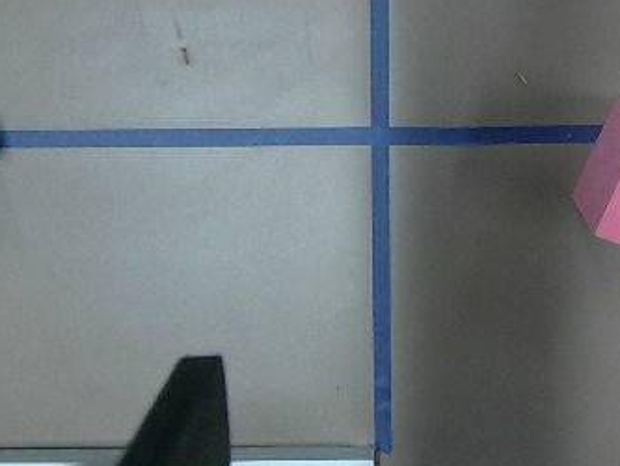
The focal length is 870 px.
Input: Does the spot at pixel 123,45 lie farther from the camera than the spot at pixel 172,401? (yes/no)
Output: yes
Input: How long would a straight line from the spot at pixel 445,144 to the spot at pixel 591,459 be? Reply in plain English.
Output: Just about 21.3 cm.
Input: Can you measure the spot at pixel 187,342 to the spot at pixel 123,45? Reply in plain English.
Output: About 17.0 cm.
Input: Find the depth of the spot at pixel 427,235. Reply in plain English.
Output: The depth is 47.7 cm.
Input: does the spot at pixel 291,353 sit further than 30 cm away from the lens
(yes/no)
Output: yes
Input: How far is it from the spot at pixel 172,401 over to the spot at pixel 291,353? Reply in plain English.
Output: Roughly 38.1 cm.
